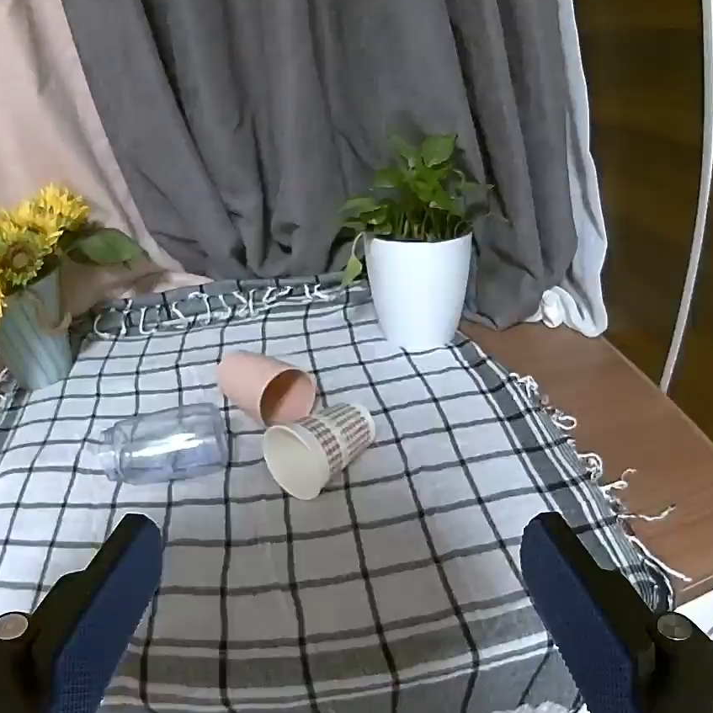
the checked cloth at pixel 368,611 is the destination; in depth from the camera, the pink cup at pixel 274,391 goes closer
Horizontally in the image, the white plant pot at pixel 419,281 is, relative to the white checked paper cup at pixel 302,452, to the right.
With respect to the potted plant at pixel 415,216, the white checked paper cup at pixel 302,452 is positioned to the left in the frame.
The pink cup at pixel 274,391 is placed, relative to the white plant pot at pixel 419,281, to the left in this shot.
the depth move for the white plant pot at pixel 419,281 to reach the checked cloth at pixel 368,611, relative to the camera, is closer
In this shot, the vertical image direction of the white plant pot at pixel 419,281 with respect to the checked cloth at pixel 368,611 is up.
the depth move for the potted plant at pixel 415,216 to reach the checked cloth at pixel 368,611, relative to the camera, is closer
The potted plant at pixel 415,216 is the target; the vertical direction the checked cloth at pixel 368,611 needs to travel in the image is up.
